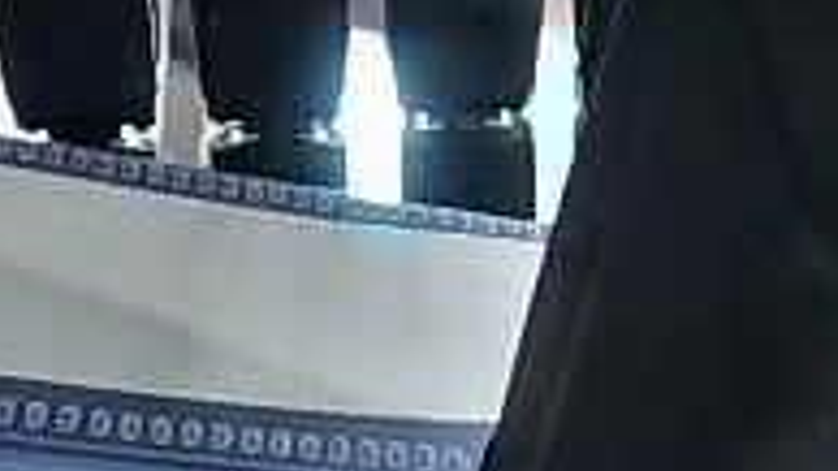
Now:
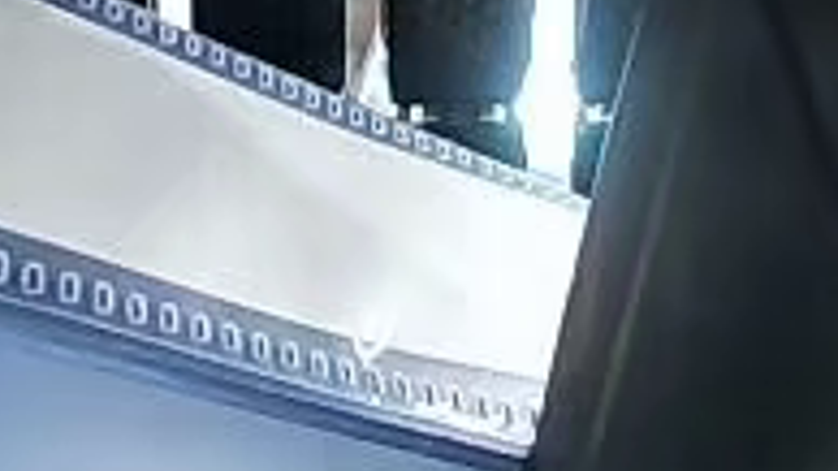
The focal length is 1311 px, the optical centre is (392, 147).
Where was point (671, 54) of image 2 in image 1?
on the gripper
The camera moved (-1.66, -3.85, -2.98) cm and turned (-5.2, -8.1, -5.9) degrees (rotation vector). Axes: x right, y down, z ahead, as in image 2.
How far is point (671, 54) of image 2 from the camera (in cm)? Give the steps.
In image 1: it moves with the camera, so can't triangulate
Estimated depth ≈ 6.4 cm
